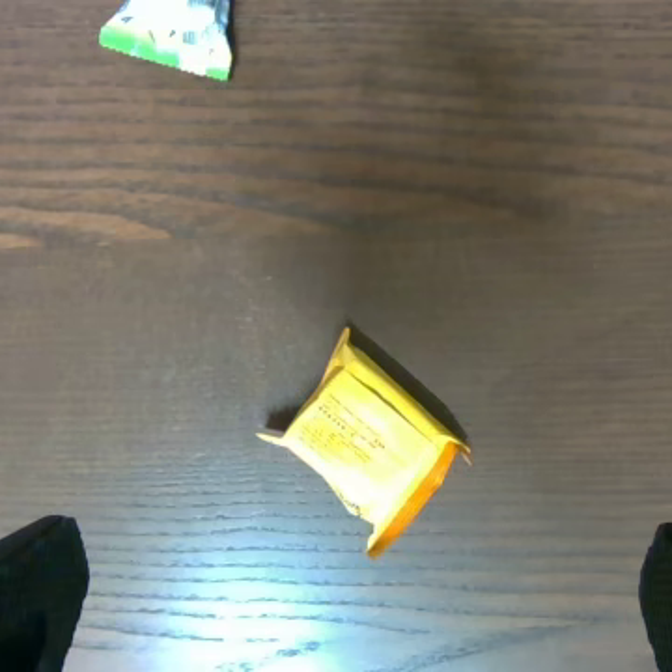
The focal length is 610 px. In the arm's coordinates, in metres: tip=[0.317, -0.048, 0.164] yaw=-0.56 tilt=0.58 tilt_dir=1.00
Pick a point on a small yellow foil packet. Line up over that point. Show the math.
Small yellow foil packet: pixel (364, 435)
Going straight down, the gripper lands at: (352, 469)
Error right in the image: about 0.005 m
Error up in the image: about 0.014 m
Image right, in the arm's axes = (cos(yaw), sin(yaw)) = (cos(-0.56), sin(-0.56)) = (0.847, -0.531)
Image up, in the arm's axes = (-sin(yaw), cos(yaw)) = (0.531, 0.847)
Move = error right * image right + error up * image up = 0.005 * (0.847, -0.531) + 0.014 * (0.531, 0.847) = (0.012, 0.009) m
Target = tip + move = (0.317, -0.048) + (0.012, 0.009) = (0.329, -0.039) m
Length of the move = sqrt(0.012^2 + 0.009^2) = 0.015 m
Lined up before the move (within 0.02 m)? 0.015 < 0.02, so yes
